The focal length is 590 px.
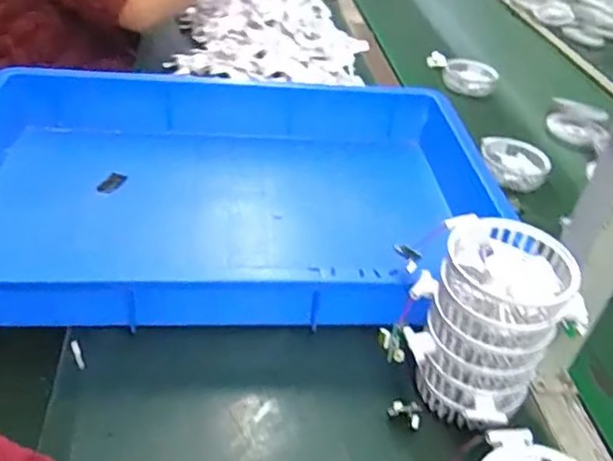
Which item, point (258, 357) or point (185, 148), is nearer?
point (258, 357)

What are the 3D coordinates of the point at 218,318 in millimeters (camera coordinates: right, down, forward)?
(-79, 79, 525)

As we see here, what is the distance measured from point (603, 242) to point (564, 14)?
1.015m

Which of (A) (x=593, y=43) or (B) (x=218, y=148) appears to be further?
(A) (x=593, y=43)

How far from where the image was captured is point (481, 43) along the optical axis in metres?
1.482

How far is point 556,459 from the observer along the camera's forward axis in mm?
373

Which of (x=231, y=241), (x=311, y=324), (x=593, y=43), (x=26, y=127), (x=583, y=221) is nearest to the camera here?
(x=583, y=221)

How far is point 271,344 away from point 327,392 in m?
0.068

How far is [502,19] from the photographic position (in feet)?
4.768

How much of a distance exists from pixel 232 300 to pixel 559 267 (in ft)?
0.851

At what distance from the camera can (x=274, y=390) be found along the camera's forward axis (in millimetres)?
492

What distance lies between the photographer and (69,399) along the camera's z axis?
0.467 metres

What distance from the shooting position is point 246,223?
0.648 m

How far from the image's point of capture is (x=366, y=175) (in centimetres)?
72.8

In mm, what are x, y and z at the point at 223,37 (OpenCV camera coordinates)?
(-139, -323, 981)

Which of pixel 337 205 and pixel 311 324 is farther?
pixel 337 205

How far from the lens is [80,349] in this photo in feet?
1.645

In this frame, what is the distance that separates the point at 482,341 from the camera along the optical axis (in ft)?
1.348

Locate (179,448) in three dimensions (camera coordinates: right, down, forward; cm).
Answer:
(-9.7, 16.6, 44.6)

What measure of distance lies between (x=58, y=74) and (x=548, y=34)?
40.55 inches

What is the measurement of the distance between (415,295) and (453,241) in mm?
56

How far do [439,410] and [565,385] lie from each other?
4.77 inches

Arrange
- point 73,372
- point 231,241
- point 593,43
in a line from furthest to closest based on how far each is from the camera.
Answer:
point 593,43
point 231,241
point 73,372
